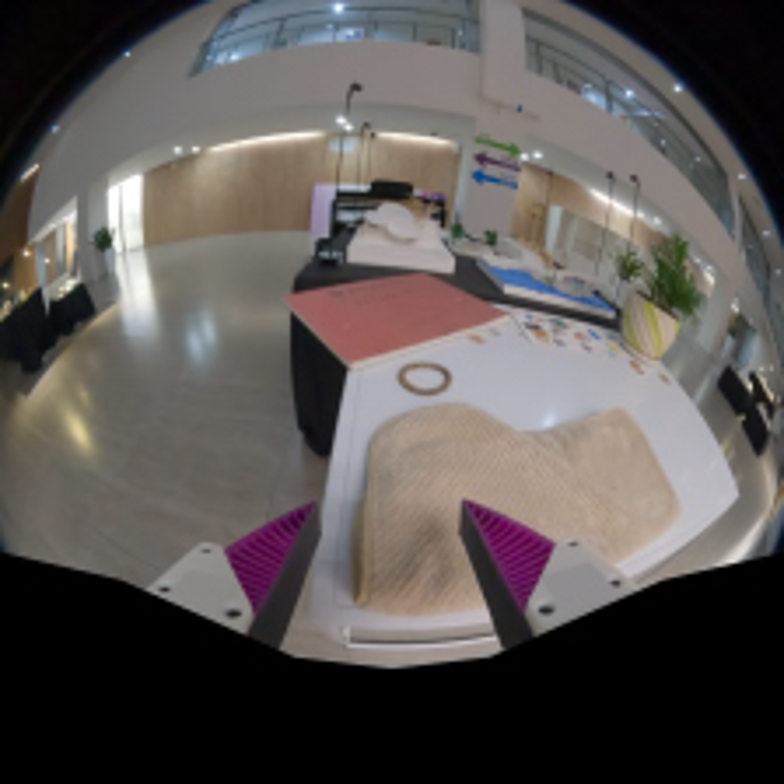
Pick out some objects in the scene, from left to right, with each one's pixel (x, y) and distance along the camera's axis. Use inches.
red board: [369, 320], 20.3 in
beige knitted cloth: [596, 481], 10.5 in
potted green plant: [628, 264], 140.3 in

